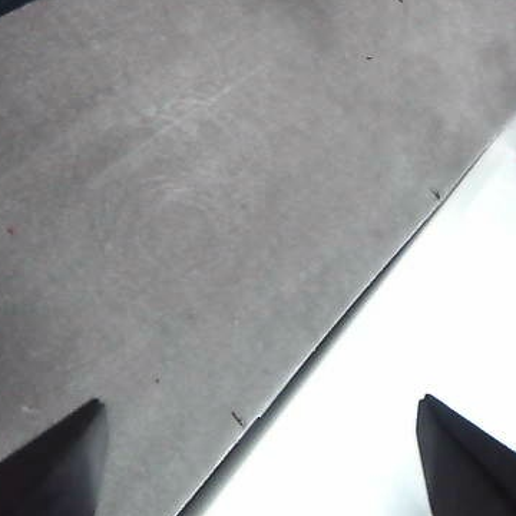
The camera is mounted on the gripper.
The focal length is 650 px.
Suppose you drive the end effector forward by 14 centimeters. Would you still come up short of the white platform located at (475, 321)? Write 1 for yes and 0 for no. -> 1
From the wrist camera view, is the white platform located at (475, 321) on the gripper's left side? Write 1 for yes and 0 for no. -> 0
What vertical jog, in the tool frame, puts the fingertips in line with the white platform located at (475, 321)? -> down by 11.7 centimeters
